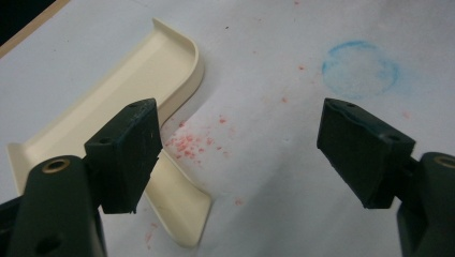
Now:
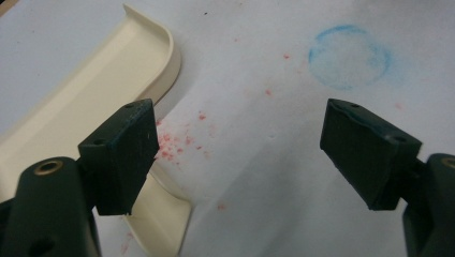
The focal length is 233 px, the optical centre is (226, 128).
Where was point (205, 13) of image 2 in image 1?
[226, 27]
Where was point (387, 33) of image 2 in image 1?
[396, 49]
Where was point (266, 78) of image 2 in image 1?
[282, 87]
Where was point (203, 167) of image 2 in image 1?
[222, 166]
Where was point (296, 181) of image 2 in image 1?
[309, 180]
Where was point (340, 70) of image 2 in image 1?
[351, 81]
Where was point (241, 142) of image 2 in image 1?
[259, 144]
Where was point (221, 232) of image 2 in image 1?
[238, 225]
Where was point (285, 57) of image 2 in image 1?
[300, 68]
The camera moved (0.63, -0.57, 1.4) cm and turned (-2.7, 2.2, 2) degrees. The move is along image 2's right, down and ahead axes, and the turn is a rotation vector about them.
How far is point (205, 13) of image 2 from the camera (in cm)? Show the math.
Same point in image 1: (226, 27)
Lens distortion: small
With the camera's turn undone = (226, 27) rotated by (2.7, -2.2, -2) degrees = (213, 14)
Disparity in x = 213 − 205 = 8 px, too small to triangulate
Estimated depth ≈ 19.2 cm
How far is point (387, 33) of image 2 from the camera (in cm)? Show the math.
Same point in image 1: (396, 49)
Lens distortion: small
With the camera's turn undone = (396, 49) rotated by (2.7, -2.2, -2) degrees = (382, 33)
Disparity in x = 382 − 387 = -5 px, too small to triangulate
Estimated depth ≈ 14.1 cm
